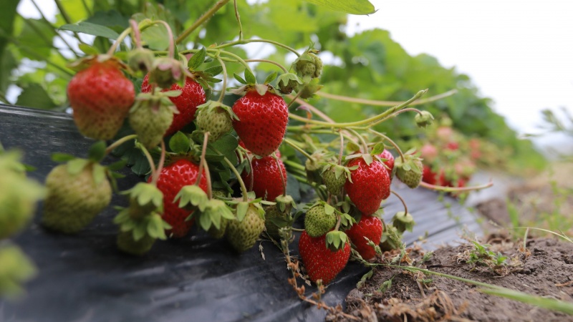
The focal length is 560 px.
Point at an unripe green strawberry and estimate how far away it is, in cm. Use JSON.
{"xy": [75, 196], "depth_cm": 23.9}
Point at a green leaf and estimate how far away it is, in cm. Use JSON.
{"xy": [91, 29], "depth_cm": 34.4}
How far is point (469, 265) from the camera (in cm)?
33.4
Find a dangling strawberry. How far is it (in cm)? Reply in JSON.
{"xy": [100, 97], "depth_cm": 24.8}
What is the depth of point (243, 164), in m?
0.336
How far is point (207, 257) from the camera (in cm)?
28.4
